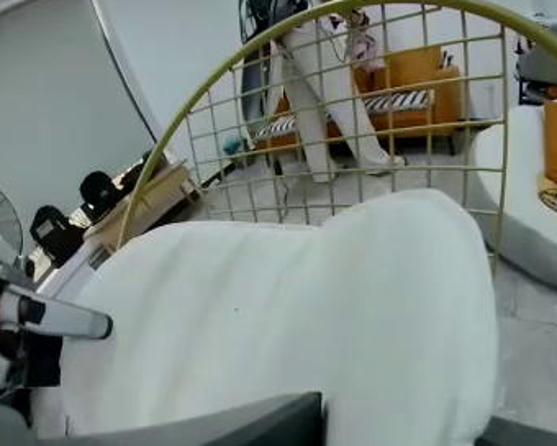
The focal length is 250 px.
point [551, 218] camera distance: 1.5 ft
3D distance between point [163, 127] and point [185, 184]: 1.9 ft
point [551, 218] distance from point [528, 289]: 0.8 ft
